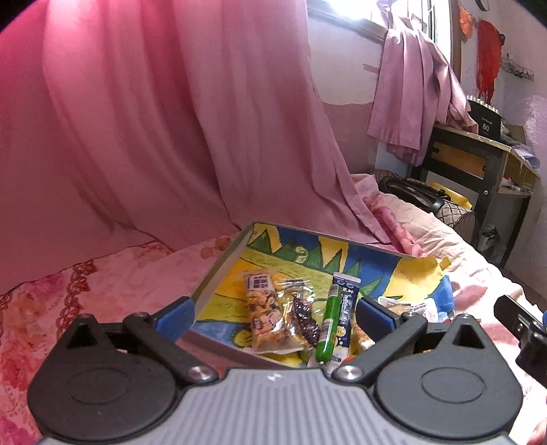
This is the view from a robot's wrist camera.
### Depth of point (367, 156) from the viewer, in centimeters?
Approx. 75.9 centimeters.

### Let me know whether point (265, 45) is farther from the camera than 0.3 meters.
Yes.

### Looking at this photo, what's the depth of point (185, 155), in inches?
Approx. 19.1 inches.

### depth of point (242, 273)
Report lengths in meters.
Approx. 0.388 meters.

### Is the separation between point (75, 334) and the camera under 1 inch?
No.

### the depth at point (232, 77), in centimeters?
Approx. 44.4 centimeters.

